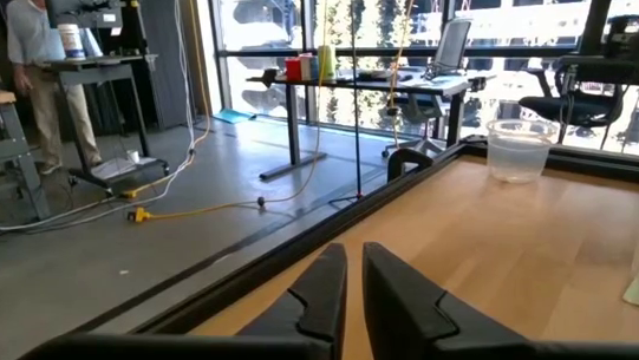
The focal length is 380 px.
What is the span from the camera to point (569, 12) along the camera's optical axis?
8.274 ft

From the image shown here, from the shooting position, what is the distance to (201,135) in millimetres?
4199

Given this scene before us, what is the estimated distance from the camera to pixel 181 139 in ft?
13.20

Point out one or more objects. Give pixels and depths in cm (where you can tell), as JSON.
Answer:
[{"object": "person", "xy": [39, 58]}, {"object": "floor", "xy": [163, 207], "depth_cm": 253.6}]

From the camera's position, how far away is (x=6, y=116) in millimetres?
2259

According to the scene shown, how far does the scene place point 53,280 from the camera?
179.8 centimetres

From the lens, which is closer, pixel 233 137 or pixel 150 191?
pixel 150 191

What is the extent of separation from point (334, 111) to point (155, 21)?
6.474 ft

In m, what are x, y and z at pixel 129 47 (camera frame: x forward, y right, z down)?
(2.855, -1.436, -0.996)

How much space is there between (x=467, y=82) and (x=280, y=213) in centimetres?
133.6

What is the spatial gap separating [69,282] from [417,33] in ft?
9.65

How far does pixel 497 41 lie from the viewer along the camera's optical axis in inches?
110.56

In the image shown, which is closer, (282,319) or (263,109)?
(282,319)

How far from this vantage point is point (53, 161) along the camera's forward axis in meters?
3.00

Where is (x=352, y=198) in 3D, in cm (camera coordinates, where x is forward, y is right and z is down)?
(256.9, 21.8, 12.8)

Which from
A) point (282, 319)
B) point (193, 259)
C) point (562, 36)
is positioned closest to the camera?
point (282, 319)

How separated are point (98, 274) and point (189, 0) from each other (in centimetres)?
337.1

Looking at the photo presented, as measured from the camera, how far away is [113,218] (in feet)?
7.88
